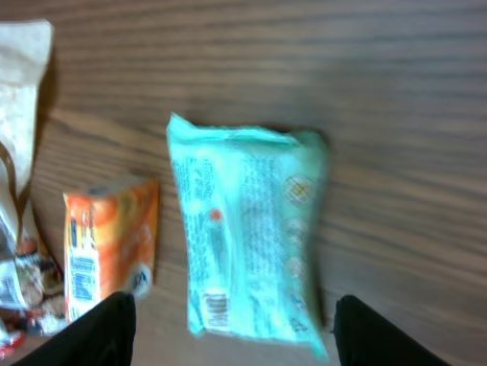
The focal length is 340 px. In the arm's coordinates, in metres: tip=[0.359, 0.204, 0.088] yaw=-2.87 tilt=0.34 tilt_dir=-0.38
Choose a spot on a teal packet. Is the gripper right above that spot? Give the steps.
Teal packet: at (251, 168)
Going straight down, the gripper lands at: (280, 225)
Error right in the picture ≈ -0.014 m
Error up in the picture ≈ 0.028 m
Picture right, in the arm's axes = (cos(yaw), sin(yaw)) = (cos(-2.87), sin(-2.87)) = (-0.963, -0.268)
Picture up, in the arm's axes = (-sin(yaw), cos(yaw)) = (0.268, -0.963)
Move = error right × picture right + error up × picture up = -0.014 × (-0.963, -0.268) + 0.028 × (0.268, -0.963) = (0.021, -0.023) m
New position = tip + move = (0.359, 0.204) + (0.021, -0.023) = (0.380, 0.181) m
Distance to move = √(0.021² + (-0.023)²) = 0.031 m
Lined up (within 0.02 m)? 0.031 ≥ 0.02, so no
